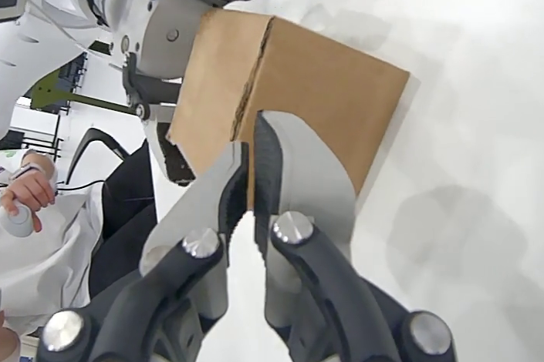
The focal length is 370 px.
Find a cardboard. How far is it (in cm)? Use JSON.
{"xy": [248, 62], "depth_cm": 15.3}
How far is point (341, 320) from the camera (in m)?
0.066
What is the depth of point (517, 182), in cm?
12.8
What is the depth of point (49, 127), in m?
5.099
